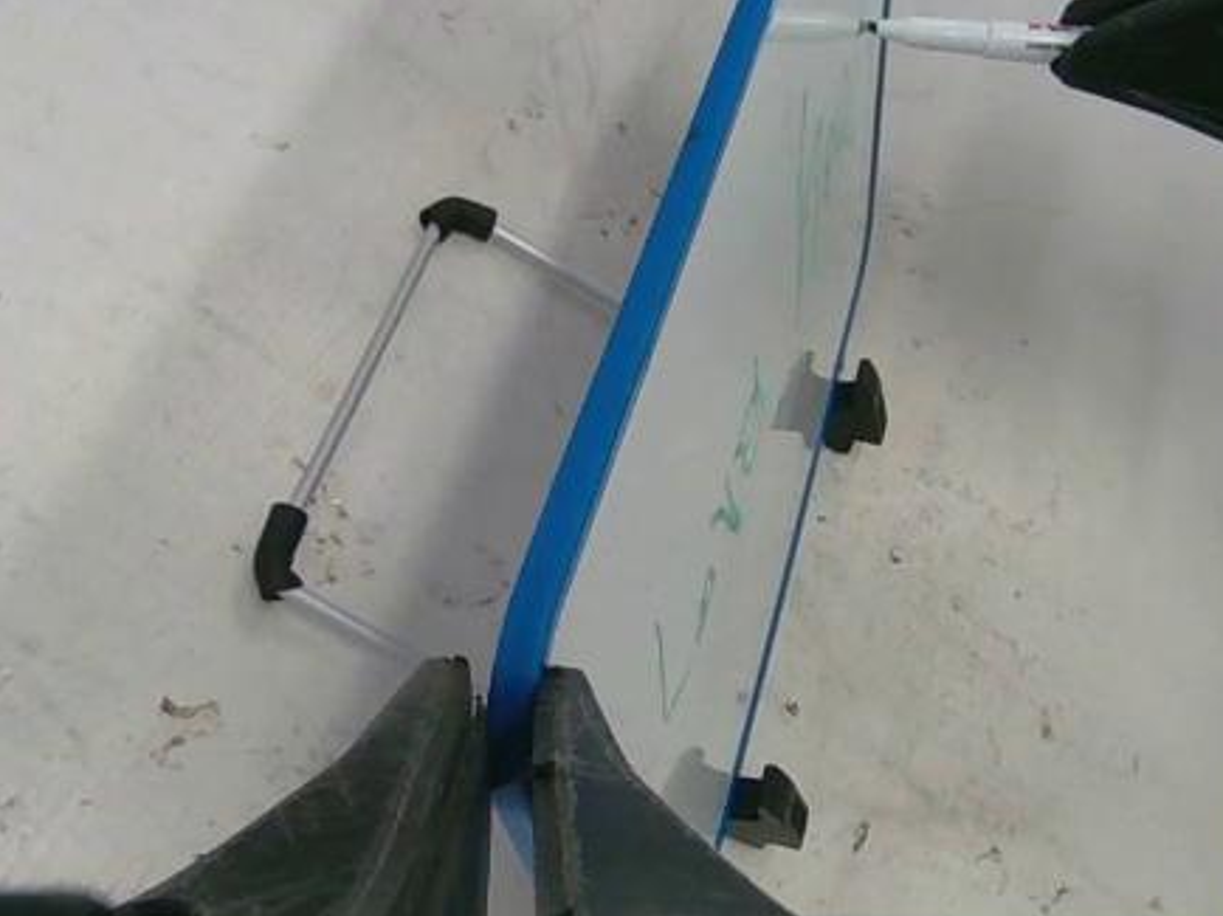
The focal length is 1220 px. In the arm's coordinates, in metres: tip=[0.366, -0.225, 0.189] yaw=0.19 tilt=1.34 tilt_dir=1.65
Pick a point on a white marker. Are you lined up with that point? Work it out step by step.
White marker: at (998, 40)
Spot straight below the gripper: (229, 893)
Gap right in the image ≈ 0.152 m
Gap up in the image ≈ 0.212 m
Image right, in the arm's axes = (cos(yaw), sin(yaw)) = (cos(0.19), sin(0.19)) = (0.982, 0.189)
Image up, in the arm's axes = (-sin(yaw), cos(yaw)) = (-0.189, 0.982)
Move = gap right × image right + gap up × image up = 0.152 × (0.982, 0.189) + 0.212 × (-0.189, 0.982) = (0.109, 0.237) m
Goal = tip + move = (0.366, -0.225) + (0.109, 0.237) = (0.475, 0.012) m
Distance to move = √(0.109² + 0.237²) = 0.261 m
Lined up (within 0.02 m)? 0.261 ≥ 0.02, so no
